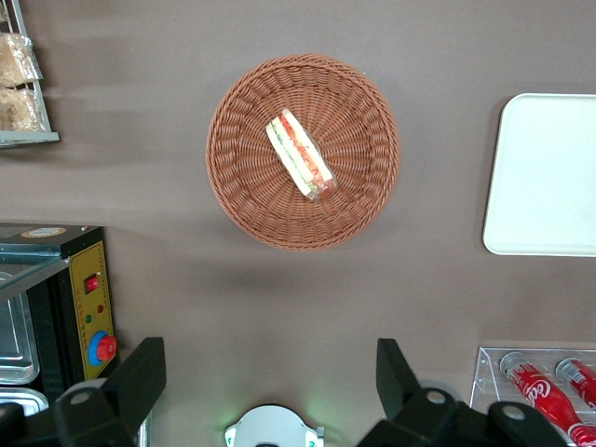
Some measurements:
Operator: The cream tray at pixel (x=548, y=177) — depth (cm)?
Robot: 59.7
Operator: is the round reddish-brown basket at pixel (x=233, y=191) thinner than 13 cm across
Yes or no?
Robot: No
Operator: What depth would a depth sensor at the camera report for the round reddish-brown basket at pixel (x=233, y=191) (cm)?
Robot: 58.6
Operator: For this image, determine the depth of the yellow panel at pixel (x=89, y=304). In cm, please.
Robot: 59.3
